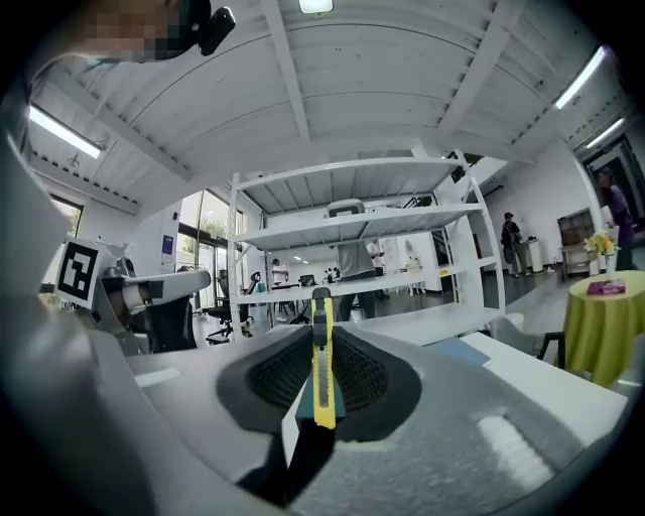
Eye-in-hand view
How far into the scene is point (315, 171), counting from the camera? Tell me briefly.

0.96 metres from the camera.

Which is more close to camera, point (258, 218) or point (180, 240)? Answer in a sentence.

It looks like point (180, 240) is nearer.

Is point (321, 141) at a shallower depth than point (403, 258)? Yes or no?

Yes.

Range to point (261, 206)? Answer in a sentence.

Its depth is about 1.37 metres.

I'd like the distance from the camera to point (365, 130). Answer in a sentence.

It's about 1.53 metres away.

